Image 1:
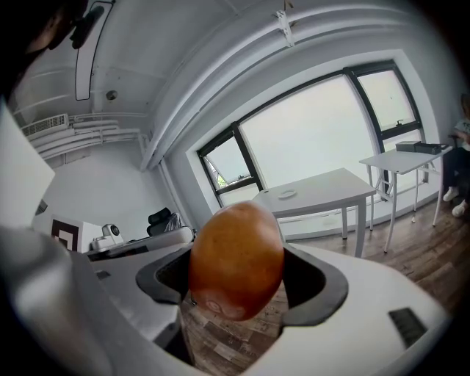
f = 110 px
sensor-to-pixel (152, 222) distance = 133 cm
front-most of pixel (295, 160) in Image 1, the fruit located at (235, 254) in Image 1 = the fruit located at (235, 254) in Image 1
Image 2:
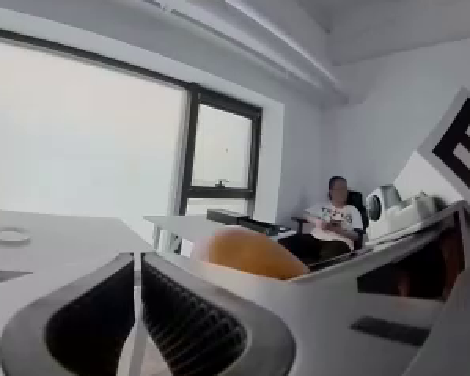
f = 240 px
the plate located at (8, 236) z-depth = 55 cm
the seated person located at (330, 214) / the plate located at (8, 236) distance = 240 cm
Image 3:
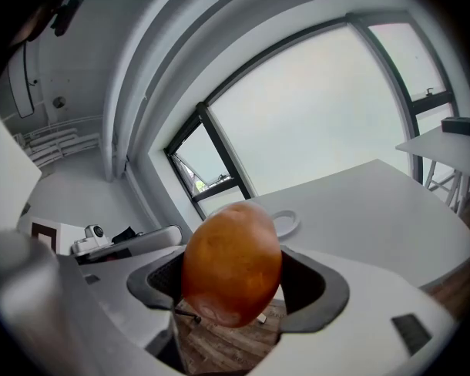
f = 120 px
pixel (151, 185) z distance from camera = 165 cm
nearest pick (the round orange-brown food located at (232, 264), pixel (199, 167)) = the round orange-brown food located at (232, 264)
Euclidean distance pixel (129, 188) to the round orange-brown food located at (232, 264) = 260 cm
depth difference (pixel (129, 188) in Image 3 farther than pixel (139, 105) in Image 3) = 99 cm
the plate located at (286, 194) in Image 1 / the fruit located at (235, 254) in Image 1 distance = 83 cm
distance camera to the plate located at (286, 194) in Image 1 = 80 cm
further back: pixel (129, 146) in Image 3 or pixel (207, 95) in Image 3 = pixel (129, 146) in Image 3
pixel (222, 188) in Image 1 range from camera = 201 cm
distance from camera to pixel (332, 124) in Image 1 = 95 cm
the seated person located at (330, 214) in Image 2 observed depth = 235 cm
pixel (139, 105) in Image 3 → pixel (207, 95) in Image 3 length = 65 cm
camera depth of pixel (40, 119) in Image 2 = 105 cm
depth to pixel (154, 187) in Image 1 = 209 cm
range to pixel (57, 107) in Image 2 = 112 cm
